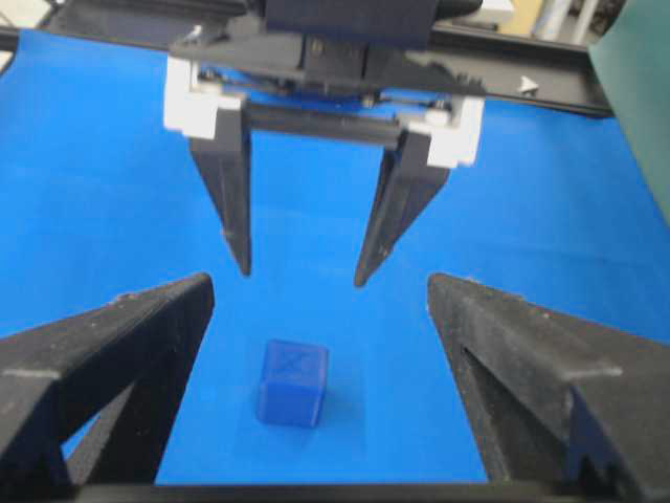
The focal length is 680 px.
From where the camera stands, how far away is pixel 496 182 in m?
0.665

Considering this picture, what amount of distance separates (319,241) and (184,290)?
436 millimetres

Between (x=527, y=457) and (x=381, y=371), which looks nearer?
(x=527, y=457)

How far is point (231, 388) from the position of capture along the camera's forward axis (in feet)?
1.476

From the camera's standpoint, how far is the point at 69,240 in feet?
1.708

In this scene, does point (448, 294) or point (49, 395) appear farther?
point (448, 294)

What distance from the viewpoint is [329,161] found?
654 millimetres

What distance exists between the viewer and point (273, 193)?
0.605m

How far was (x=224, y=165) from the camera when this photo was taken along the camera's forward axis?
275 mm

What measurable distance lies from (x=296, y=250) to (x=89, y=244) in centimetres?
16.1

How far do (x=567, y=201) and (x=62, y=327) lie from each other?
0.619 metres

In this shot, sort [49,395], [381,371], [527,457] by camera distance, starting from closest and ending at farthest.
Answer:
[49,395] < [527,457] < [381,371]

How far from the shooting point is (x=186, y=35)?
2.618 feet

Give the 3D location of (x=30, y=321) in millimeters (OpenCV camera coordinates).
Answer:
(-202, 41, 460)

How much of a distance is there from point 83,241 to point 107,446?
0.434 m

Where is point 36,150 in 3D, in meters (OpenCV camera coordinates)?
(-0.256, -0.096, 0.592)

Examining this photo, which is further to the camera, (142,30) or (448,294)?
(142,30)

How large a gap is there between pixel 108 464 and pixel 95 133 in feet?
1.835

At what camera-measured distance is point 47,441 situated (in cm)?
8.0

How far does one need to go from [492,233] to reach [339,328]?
191 mm

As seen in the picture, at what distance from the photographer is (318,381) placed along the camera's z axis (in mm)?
399

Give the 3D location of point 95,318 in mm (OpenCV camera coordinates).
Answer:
(-39, 10, 113)

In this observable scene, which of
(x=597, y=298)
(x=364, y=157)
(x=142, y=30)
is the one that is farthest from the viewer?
(x=142, y=30)
